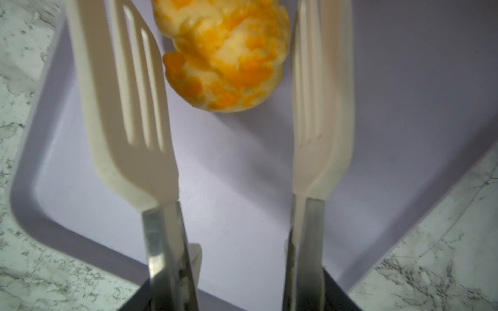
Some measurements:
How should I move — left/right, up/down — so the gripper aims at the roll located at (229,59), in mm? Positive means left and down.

(7, -87)

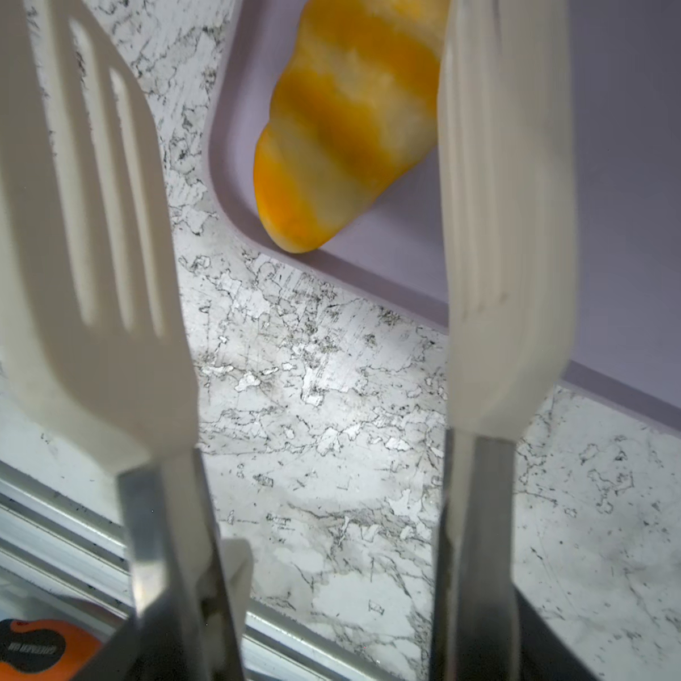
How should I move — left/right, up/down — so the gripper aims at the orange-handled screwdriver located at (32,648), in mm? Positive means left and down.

(172, 155)

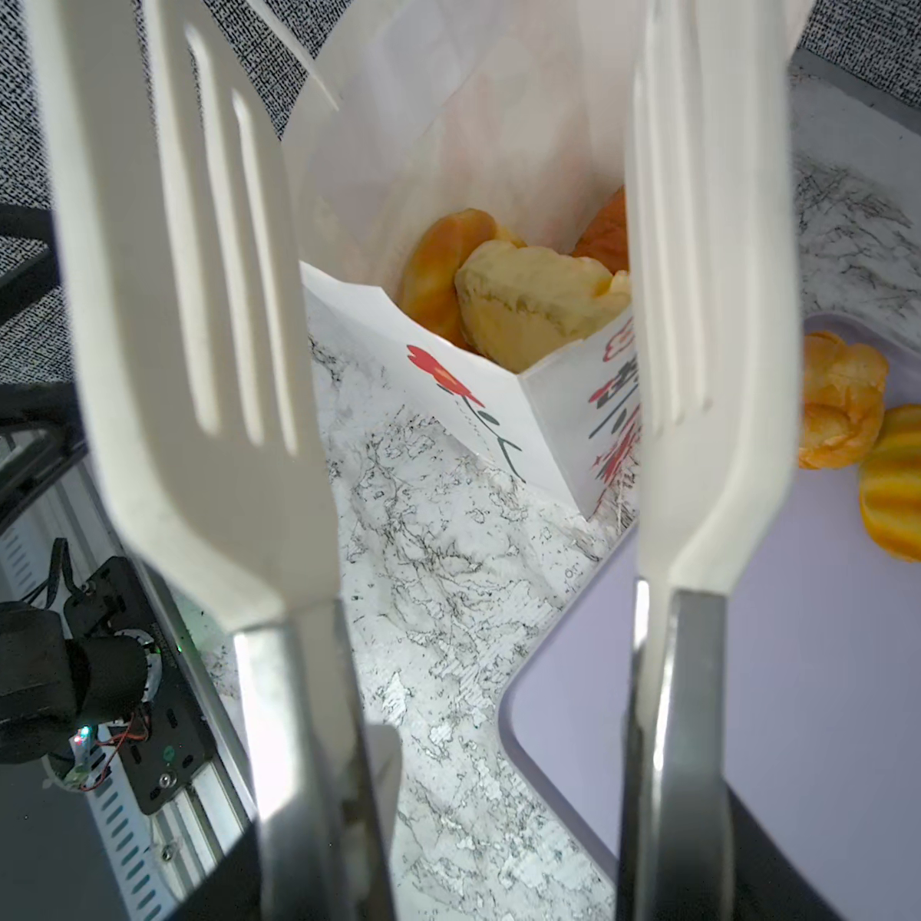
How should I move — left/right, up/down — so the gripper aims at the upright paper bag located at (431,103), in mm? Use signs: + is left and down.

(37, -113)

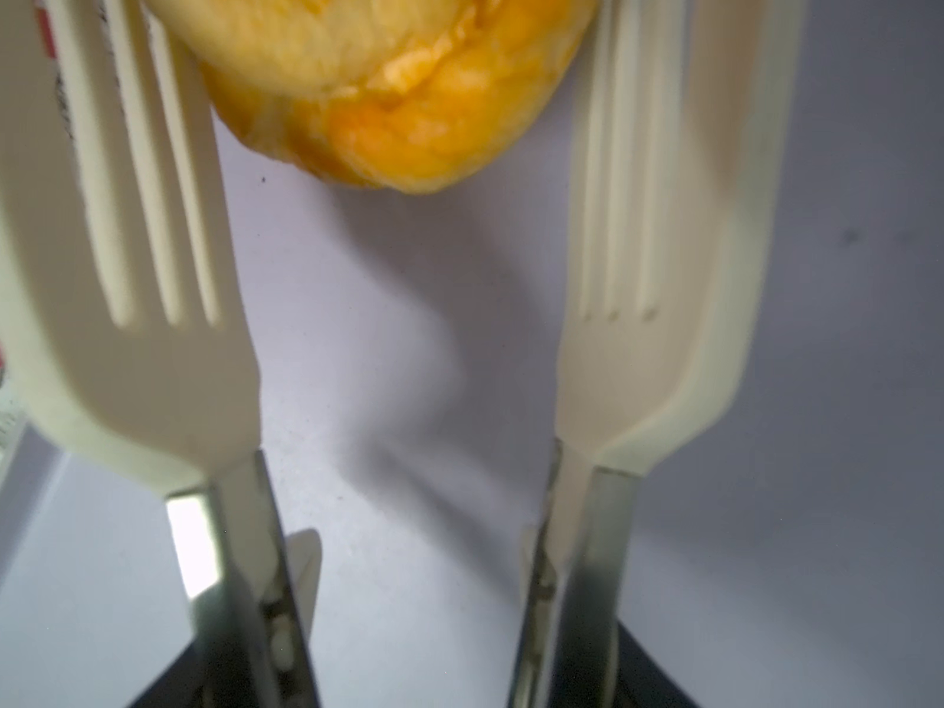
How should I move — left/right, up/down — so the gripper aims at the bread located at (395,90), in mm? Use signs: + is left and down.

(4, -93)

